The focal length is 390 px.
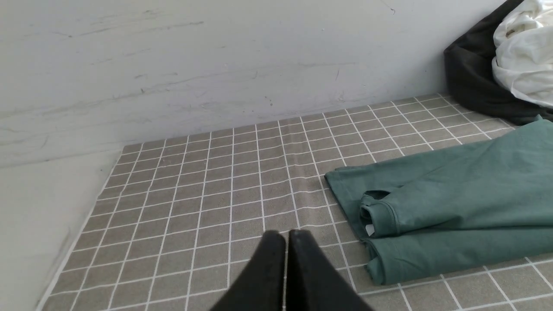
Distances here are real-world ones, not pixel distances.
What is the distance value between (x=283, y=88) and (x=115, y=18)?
12.93 inches

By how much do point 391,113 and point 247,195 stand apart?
0.34m

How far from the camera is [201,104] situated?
31.14 inches

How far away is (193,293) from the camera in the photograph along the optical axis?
46.1 cm

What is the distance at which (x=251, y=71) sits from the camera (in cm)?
75.8

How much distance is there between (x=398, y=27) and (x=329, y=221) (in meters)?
0.41

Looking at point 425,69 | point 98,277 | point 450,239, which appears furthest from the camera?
point 425,69

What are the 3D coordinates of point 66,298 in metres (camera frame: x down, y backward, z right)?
(0.171, -0.486, -0.262)

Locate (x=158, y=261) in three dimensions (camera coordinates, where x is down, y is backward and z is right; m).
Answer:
(0.133, -0.516, -0.158)

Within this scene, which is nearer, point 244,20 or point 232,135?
point 244,20

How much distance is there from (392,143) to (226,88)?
1.107 ft

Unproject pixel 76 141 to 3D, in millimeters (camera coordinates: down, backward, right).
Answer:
(-39, -826, -425)

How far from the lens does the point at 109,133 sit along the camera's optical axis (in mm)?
819

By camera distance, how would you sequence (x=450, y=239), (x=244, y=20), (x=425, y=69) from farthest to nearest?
(x=425, y=69) > (x=244, y=20) > (x=450, y=239)

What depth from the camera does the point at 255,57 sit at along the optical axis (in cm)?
74.2

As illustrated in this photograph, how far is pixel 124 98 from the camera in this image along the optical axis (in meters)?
0.78

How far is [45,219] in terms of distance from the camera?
65.0cm

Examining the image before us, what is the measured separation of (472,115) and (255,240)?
0.46 meters

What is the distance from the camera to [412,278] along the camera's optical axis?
16.42 inches

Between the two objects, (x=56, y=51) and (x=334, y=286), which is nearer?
(x=334, y=286)

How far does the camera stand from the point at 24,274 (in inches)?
21.40

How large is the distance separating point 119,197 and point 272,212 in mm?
278

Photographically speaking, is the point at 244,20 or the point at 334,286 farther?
the point at 244,20
